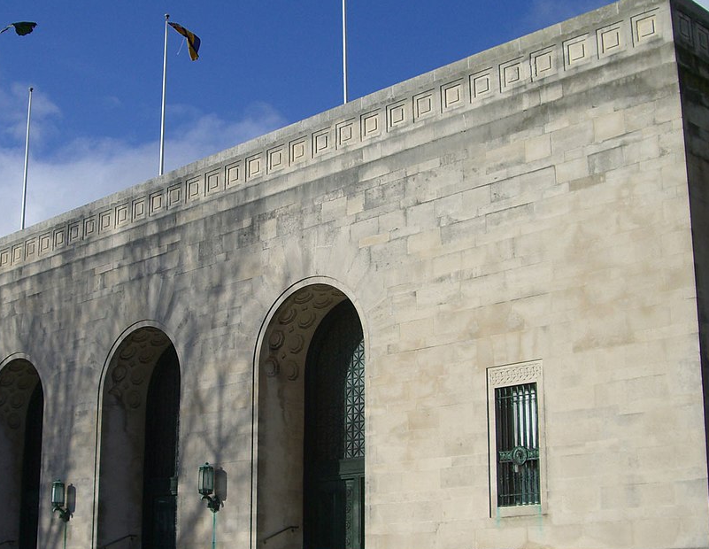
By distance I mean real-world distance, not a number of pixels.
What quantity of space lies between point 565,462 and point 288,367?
8.72m

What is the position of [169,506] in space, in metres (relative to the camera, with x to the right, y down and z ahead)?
(-4.95, 6.22, 31.54)

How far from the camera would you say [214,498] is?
1079 inches

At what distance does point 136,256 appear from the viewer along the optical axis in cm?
3133

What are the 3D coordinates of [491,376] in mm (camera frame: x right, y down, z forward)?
(2591, 1934, 22535)

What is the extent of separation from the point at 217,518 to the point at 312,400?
11.6ft

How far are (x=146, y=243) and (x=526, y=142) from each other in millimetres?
12098

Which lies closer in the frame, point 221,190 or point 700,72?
point 700,72

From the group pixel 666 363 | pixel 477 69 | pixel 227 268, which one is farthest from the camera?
pixel 227 268

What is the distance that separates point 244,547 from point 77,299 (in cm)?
993

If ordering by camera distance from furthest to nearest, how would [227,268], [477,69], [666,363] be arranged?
[227,268] > [477,69] > [666,363]

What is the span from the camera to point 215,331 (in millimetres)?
28639

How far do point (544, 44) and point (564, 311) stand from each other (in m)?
5.43

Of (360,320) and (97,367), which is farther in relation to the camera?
(97,367)

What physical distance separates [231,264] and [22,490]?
12573 mm

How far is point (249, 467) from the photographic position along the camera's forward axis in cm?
2703

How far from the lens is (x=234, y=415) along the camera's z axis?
90.7ft

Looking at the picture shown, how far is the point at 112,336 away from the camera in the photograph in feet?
104

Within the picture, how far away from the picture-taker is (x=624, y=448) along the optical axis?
2042 cm

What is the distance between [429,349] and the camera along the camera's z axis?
23.7 metres

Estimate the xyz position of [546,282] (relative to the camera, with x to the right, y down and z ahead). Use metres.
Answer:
(3.54, 0.16, 22.04)

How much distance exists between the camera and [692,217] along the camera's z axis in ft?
67.1

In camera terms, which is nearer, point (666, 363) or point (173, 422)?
point (666, 363)
